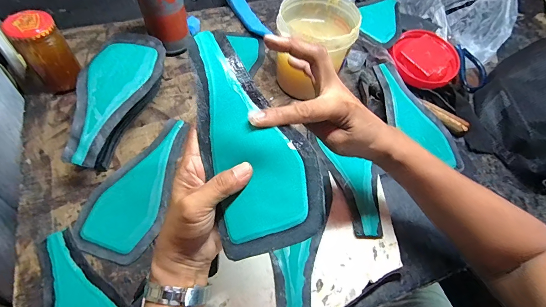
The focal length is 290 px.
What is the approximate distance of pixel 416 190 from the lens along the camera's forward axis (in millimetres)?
320

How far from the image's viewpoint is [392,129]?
0.31 m

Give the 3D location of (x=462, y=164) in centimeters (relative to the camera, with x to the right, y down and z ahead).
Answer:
(30.0, 1.8, 46.6)

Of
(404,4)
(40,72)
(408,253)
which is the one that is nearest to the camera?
(408,253)

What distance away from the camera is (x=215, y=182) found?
0.25 m

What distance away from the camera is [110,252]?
1.162 ft

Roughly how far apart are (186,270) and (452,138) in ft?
1.48

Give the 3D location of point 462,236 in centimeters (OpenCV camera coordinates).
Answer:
(20.7, 9.1, 32.1)

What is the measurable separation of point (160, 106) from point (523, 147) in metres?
0.57

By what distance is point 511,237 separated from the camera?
0.30 m

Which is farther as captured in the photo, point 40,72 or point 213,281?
point 40,72

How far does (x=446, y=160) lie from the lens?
0.46 metres

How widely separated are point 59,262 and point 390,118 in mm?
498

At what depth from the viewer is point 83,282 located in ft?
1.08

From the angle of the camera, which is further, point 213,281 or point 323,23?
point 323,23

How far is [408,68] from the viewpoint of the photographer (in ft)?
1.74

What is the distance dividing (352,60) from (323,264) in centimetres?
37.0

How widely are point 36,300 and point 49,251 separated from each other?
51mm

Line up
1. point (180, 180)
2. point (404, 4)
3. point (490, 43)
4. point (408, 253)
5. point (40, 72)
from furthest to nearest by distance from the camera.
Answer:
point (404, 4)
point (490, 43)
point (40, 72)
point (408, 253)
point (180, 180)

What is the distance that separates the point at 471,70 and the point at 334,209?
0.44m

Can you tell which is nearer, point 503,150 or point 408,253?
point 408,253

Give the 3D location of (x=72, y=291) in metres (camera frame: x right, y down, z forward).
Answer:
(-0.221, 0.152, 0.325)

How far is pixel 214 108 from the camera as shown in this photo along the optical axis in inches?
10.41
